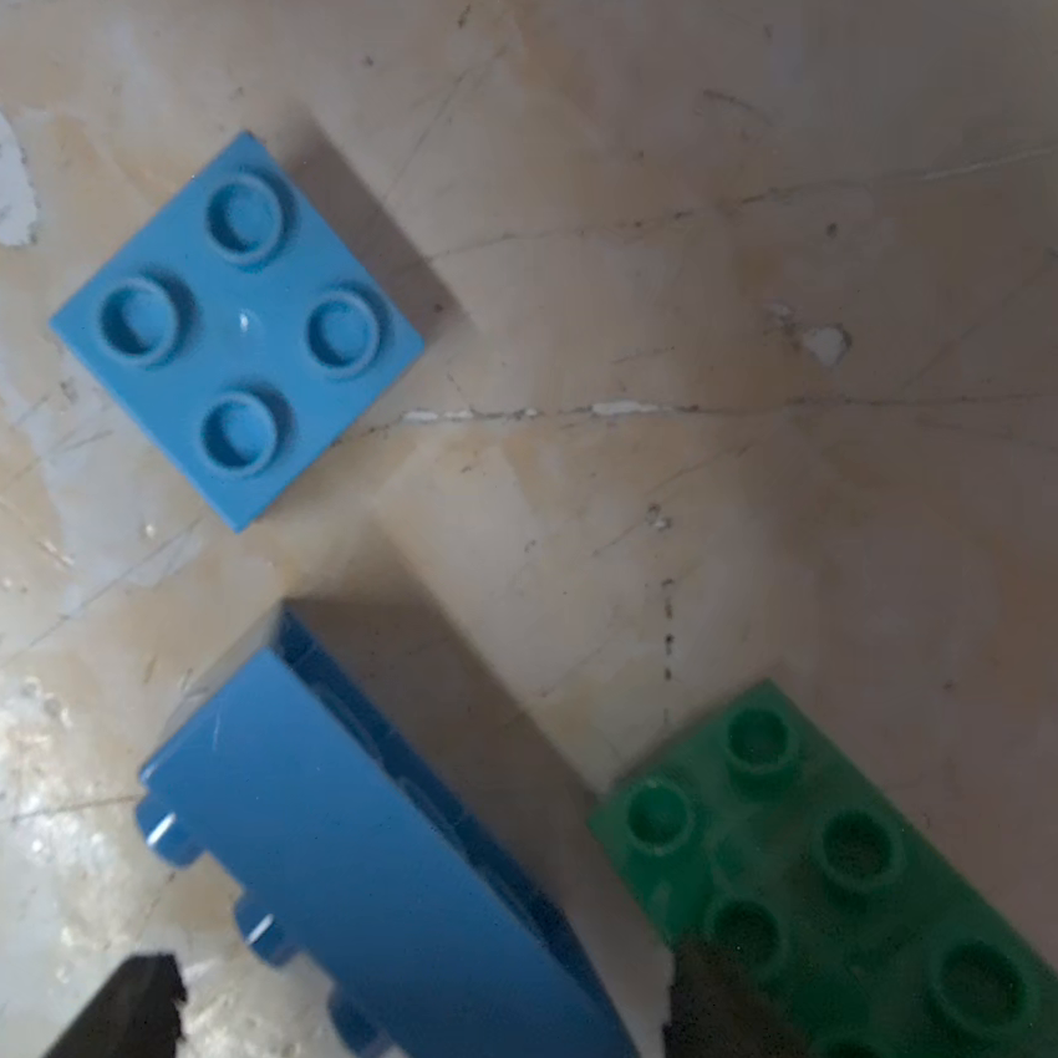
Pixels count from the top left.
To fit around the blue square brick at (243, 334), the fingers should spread 3.1 centimeters.
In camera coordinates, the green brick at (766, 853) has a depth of 10.4 centimeters.
